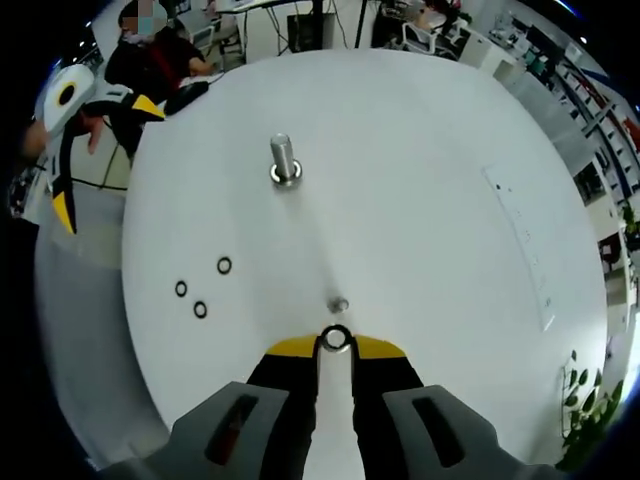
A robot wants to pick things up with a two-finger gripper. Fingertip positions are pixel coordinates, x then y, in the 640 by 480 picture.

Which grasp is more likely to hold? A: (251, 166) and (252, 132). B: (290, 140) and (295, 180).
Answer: B

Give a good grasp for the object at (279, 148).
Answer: [[265, 165], [303, 156]]

